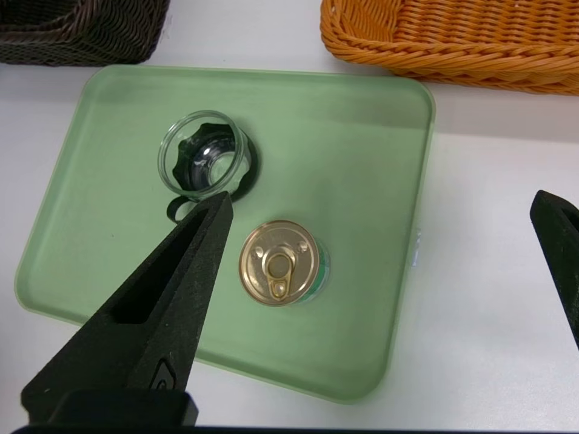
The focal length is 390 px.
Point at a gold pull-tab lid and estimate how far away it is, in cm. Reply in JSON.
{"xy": [279, 265], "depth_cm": 30.0}
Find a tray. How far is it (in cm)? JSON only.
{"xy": [339, 128], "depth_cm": 35.5}
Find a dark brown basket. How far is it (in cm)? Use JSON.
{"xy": [37, 32], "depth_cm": 33.7}
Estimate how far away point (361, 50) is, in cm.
27.2
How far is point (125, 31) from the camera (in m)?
0.389
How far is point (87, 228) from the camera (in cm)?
39.4
